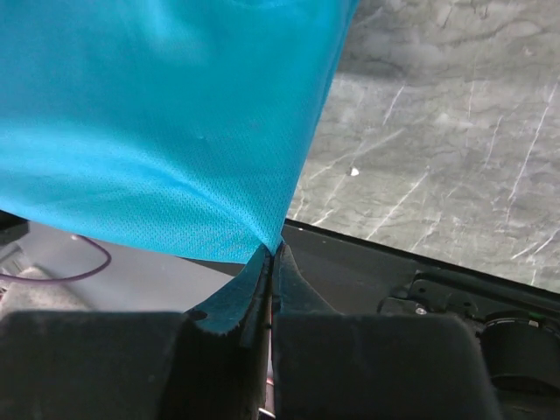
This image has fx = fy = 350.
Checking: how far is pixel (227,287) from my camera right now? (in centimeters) 9.5
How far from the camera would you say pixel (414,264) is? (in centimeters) 32.2
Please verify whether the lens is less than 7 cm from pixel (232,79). no
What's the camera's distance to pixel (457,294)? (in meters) 0.314
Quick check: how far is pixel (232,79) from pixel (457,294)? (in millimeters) 271
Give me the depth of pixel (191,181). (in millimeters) 147
